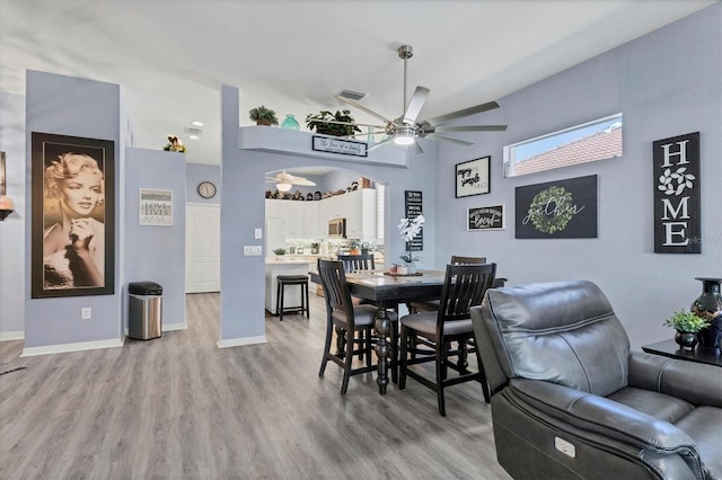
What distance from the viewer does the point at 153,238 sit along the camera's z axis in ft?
15.7

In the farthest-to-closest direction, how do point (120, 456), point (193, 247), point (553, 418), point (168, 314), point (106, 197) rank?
point (193, 247), point (168, 314), point (106, 197), point (120, 456), point (553, 418)

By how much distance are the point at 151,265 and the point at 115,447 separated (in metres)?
3.08

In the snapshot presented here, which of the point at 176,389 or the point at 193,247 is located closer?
the point at 176,389

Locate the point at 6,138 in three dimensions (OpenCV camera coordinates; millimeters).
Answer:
(-4273, -1230, 4395)

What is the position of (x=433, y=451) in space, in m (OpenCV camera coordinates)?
(0.42, 1.22, 2.11)

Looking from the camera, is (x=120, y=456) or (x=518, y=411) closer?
(x=518, y=411)

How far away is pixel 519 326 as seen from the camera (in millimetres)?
1679

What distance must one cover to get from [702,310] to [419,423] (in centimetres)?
185

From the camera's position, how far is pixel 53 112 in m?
3.81

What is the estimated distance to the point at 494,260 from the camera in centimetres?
440

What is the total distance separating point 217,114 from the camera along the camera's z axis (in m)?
5.07

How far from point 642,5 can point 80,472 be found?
4610 millimetres

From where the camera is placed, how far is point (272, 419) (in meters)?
2.46

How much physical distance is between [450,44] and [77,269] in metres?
4.40

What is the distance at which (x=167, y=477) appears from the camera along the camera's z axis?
1872mm

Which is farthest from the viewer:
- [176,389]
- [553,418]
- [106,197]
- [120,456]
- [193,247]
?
[193,247]

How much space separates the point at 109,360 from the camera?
364cm

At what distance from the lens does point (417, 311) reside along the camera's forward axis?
147 inches

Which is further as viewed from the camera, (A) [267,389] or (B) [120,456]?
(A) [267,389]

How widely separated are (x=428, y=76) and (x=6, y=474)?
14.1 ft

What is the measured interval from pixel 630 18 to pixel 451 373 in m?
3.23

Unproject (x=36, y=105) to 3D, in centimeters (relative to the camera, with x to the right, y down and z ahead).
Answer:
(-333, -139, 375)
